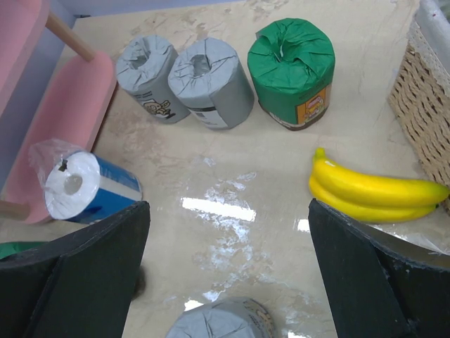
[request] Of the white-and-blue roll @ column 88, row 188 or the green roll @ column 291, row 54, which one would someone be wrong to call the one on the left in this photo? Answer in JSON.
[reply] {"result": "the green roll"}
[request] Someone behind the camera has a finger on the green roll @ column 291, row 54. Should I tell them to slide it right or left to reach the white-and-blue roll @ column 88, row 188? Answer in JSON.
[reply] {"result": "left"}
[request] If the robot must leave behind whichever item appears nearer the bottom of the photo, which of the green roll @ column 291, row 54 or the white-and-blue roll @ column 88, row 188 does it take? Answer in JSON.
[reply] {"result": "the green roll"}
